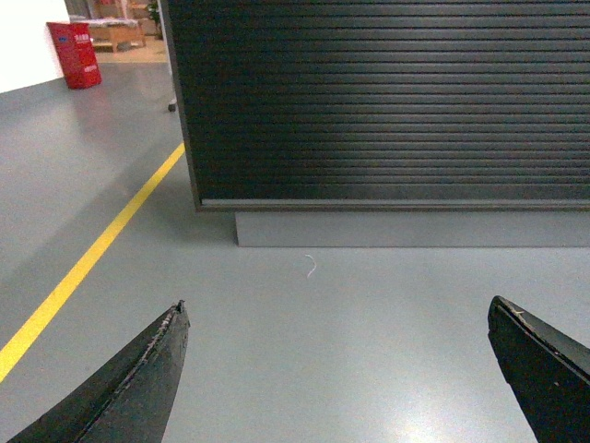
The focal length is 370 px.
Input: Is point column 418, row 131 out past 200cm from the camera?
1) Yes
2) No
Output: 2
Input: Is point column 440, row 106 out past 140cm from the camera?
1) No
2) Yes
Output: 1
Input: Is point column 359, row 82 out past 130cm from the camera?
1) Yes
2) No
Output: 2
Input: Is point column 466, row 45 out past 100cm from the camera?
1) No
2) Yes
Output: 1
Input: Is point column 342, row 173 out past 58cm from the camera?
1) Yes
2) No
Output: 1
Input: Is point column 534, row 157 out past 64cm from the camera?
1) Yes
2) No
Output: 1
